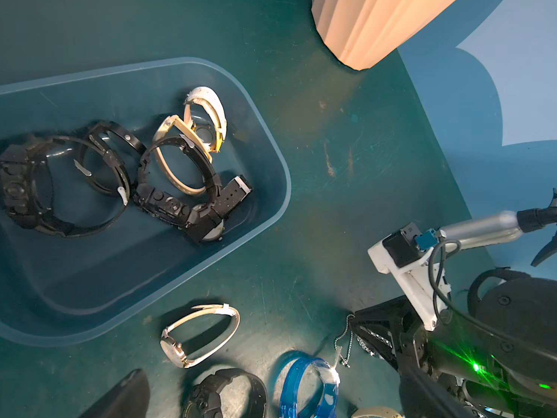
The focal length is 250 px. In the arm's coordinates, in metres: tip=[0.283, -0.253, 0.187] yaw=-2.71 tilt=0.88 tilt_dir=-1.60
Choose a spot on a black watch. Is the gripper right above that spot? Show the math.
Black watch: at (205, 401)
Where the gripper would land: (191, 328)
Offset right in the image: about 0.009 m
Offset up in the image: about -0.048 m
Image right, in the arm's axes = (cos(yaw), sin(yaw)) = (cos(-2.71), sin(-2.71)) = (-0.908, -0.418)
Image up, in the arm's axes = (-sin(yaw), cos(yaw)) = (0.418, -0.908)
Move = offset right * image right + offset up * image up = 0.009 * (-0.908, -0.418) + (-0.048) * (0.418, -0.908) = (-0.028, 0.040) m
Target = tip + move = (0.283, -0.253) + (-0.028, 0.040) = (0.255, -0.213) m
Length of the move = sqrt((-0.028)^2 + 0.040^2) = 0.049 m
Lined up (within 0.02 m)? 0.049 >= 0.02, so no
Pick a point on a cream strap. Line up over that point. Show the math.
Cream strap: at (173, 120)
Where the gripper would land: (191, 328)
Offset right in the image: about -0.040 m
Offset up in the image: about 0.178 m
Image right, in the arm's axes = (cos(yaw), sin(yaw)) = (cos(-2.71), sin(-2.71)) = (-0.908, -0.418)
Image up, in the arm's axes = (-sin(yaw), cos(yaw)) = (0.418, -0.908)
Move = offset right * image right + offset up * image up = -0.040 * (-0.908, -0.418) + 0.178 * (0.418, -0.908) = (0.111, -0.145) m
Target = tip + move = (0.283, -0.253) + (0.111, -0.145) = (0.394, -0.398) m
Length of the move = sqrt(0.111^2 + (-0.145)^2) = 0.183 m
Lined up before moving (within 0.02 m)? 0.183 >= 0.02, so no
